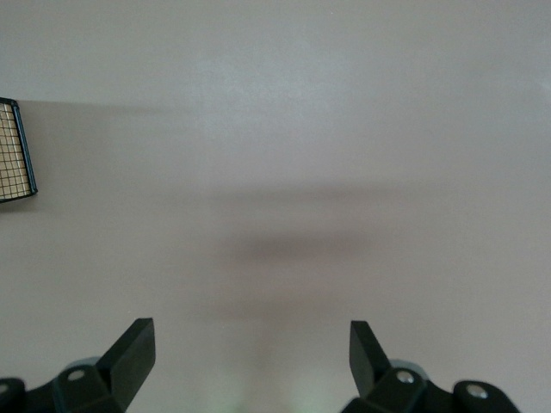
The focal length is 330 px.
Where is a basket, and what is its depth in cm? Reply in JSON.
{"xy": [15, 151], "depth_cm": 53.8}
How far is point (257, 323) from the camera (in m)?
0.621
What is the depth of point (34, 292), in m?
0.614
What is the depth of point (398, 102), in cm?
54.3
